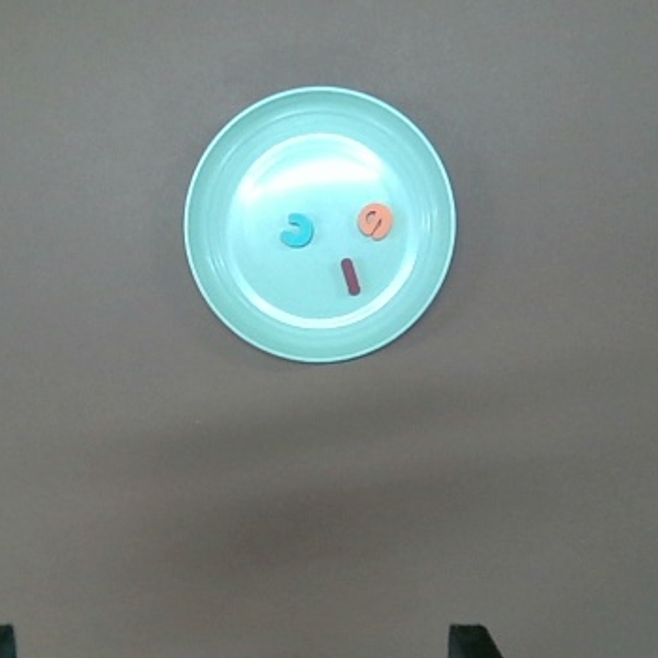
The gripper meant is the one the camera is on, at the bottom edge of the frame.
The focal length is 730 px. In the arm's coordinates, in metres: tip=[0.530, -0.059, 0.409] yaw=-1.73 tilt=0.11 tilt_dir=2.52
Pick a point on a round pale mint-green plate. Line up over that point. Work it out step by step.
Round pale mint-green plate: at (315, 153)
Going straight down, the gripper lands at: (293, 348)
Error right in the picture ≈ 0.018 m
Error up in the picture ≈ 0.144 m
Picture right, in the arm's axes = (cos(yaw), sin(yaw)) = (cos(-1.73), sin(-1.73)) = (-0.159, -0.987)
Picture up, in the arm's axes = (-sin(yaw), cos(yaw)) = (0.987, -0.159)
Move = error right · picture right + error up · picture up = 0.018 · (-0.159, -0.987) + 0.144 · (0.987, -0.159) = (0.139, -0.041) m
New position = tip + move = (0.530, -0.059) + (0.139, -0.041) = (0.669, -0.100) m
Distance to move = √(0.139² + (-0.041)²) = 0.145 m
Lined up to begin with (within 0.02 m)? 0.145 ≥ 0.02, so no
